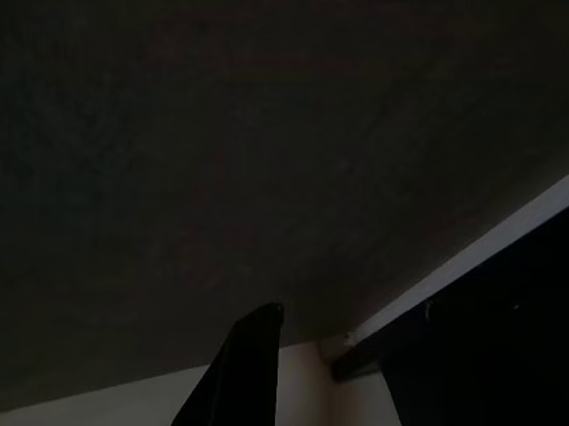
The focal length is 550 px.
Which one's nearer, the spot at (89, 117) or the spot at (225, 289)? the spot at (89, 117)
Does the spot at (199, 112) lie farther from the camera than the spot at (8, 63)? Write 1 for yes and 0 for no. 1
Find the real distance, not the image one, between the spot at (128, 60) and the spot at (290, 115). about 0.086 m
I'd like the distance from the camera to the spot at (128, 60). about 0.210 m
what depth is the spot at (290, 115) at about 0.270 m
